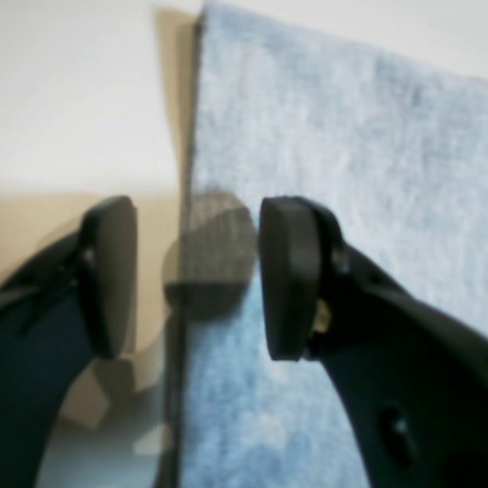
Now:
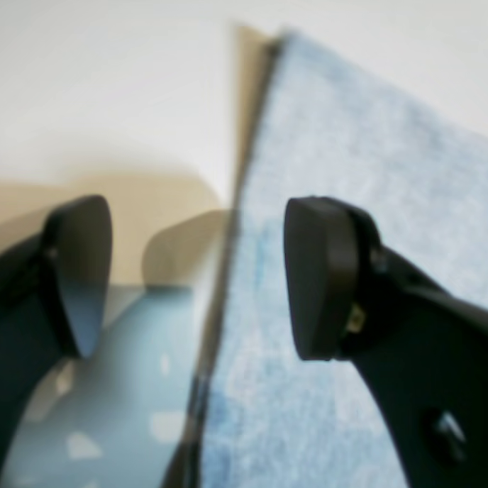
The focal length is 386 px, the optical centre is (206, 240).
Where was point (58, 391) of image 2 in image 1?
hidden
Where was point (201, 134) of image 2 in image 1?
[131, 135]
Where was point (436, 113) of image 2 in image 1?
[417, 64]
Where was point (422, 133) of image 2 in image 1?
[402, 90]
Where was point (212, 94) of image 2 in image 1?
[139, 90]
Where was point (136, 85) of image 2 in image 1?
[52, 95]
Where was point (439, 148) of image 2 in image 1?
[427, 104]
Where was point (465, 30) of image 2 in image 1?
out of view
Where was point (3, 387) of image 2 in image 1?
on the gripper
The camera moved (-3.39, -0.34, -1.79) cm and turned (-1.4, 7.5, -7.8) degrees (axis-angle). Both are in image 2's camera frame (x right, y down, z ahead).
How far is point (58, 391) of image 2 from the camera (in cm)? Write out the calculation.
In image 1: hidden, so can't triangulate
Estimated depth: about 12.4 cm
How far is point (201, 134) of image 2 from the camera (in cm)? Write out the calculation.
In image 1: (131, 135)
Lens distortion: small
Without the rotation = (131, 135) rotated by (1.4, -7.5, 7.8) degrees = (93, 108)
Disparity in x = 93 - 201 = -108 px
Pixels from centre = 93 - 206 = -113 px
Depth = (focal length * move right - pixels from centre * move ahead) / disparity = (386 * (-3.39) - (-113) * (-1.79)) / (-108) = (-1308.54 - 202.27) / (-108) = -1510.81 / (-108) = 14.0 cm
